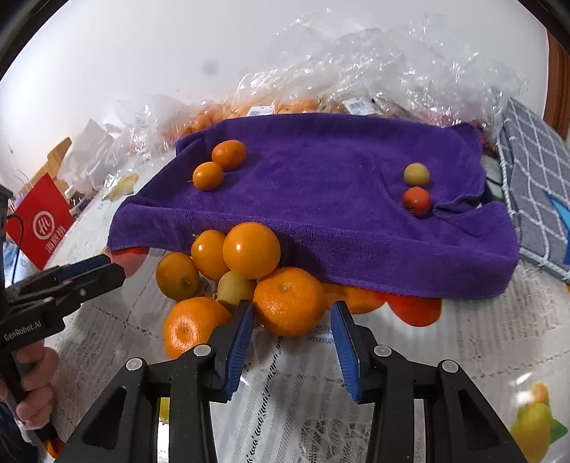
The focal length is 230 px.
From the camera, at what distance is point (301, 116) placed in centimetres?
28.0

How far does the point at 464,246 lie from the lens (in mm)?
135

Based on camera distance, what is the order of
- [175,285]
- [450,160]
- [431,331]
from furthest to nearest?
[450,160] → [175,285] → [431,331]

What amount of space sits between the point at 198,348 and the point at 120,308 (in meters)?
0.14

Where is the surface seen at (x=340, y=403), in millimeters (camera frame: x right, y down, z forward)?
(28, 88, 93)

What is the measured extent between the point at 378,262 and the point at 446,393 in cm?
8.3

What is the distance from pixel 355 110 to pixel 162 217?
0.28 meters

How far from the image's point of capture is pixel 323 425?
8.6 centimetres

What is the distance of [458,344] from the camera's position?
0.10 m

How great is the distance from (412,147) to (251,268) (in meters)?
0.23

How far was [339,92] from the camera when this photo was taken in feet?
1.01

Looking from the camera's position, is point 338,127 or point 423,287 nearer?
point 423,287

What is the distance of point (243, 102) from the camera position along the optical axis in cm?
36.9

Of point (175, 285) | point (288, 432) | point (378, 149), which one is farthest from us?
point (378, 149)

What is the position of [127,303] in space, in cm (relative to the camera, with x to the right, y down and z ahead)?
(-13.4, 5.8, 15.6)

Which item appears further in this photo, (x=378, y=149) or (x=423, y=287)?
(x=378, y=149)

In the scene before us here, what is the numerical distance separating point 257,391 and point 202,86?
1.804 feet

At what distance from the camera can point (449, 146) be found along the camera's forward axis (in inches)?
8.06

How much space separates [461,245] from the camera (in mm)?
136

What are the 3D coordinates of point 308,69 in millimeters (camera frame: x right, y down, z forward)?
(37, -279, 329)

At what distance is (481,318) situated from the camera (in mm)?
103

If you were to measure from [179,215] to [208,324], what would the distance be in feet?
0.31

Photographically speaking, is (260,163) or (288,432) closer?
(288,432)
